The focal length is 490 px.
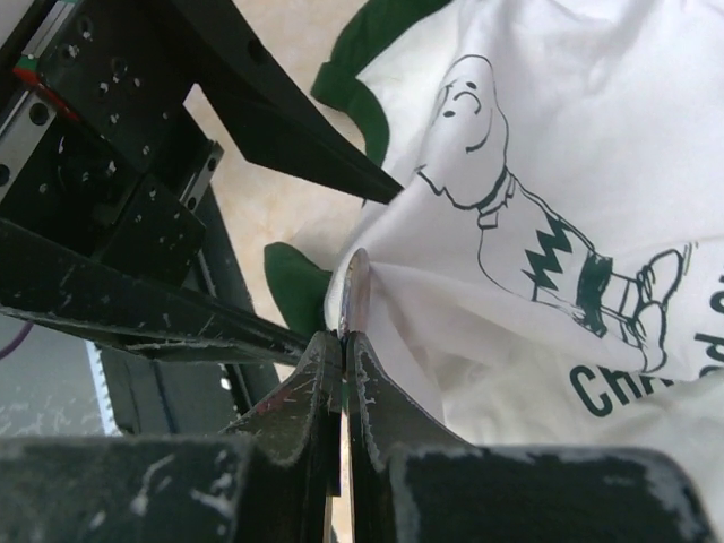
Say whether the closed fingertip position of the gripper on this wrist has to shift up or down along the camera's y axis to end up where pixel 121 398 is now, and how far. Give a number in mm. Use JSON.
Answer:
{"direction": "down", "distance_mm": 84}

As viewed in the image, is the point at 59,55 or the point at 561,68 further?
the point at 561,68

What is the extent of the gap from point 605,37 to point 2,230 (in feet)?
1.107

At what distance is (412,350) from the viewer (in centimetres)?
22.9

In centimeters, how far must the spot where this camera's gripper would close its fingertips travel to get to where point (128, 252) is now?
8.4

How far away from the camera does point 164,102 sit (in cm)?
16.5

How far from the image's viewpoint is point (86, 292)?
13.3cm

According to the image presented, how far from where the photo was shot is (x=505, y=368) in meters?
0.292

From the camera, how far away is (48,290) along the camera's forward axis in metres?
0.124

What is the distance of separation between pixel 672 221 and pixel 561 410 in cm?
12.6

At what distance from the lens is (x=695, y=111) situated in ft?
0.954

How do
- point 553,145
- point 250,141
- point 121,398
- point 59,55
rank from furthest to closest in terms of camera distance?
point 121,398
point 553,145
point 250,141
point 59,55

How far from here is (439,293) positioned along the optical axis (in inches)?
8.20

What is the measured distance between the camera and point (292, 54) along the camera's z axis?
0.422 m

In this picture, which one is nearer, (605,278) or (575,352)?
(575,352)

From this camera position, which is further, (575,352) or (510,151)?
(510,151)

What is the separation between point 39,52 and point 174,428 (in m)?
0.318

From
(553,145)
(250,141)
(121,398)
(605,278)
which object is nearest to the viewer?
(250,141)

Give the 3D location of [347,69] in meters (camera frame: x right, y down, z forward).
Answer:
(-0.011, -0.151, 0.366)

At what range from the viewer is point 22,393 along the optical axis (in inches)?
17.72

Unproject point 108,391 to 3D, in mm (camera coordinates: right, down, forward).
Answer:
(-216, 102, 410)

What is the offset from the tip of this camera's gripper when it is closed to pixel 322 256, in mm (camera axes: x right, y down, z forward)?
(-24, -33, 219)

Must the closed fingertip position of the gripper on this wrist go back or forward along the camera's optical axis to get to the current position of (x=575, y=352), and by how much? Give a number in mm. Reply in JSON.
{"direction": "forward", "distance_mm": 108}

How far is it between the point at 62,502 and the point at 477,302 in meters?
0.205

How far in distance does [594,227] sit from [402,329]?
0.508ft

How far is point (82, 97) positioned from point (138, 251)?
0.057 meters

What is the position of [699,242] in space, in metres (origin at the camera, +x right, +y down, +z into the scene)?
(0.188, -0.016, 0.272)
